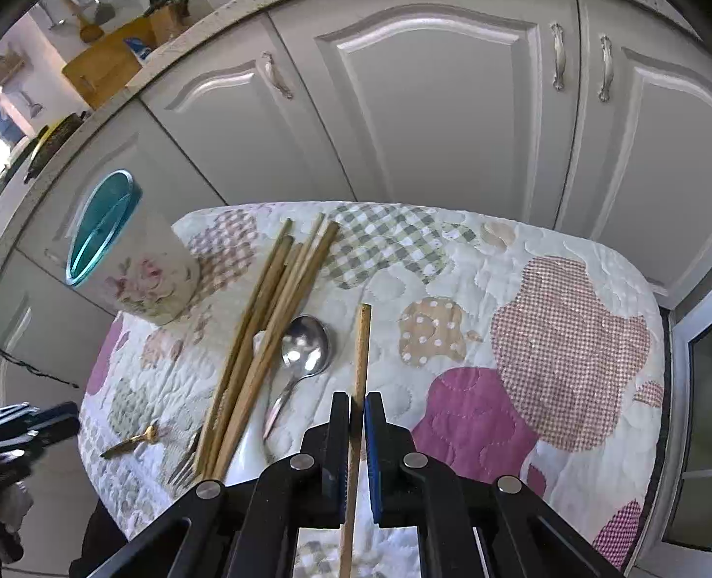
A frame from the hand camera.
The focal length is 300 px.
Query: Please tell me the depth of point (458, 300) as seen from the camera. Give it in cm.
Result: I'd estimate 19.6 cm.
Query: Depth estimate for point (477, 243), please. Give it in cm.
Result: 21.3 cm, roughly.
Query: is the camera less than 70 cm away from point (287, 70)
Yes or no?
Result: Yes.
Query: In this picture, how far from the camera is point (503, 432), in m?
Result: Looks like 0.143 m.
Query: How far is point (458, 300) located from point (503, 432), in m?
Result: It comes to 0.091 m.
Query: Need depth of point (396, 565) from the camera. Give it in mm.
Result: Approximately 116 mm.
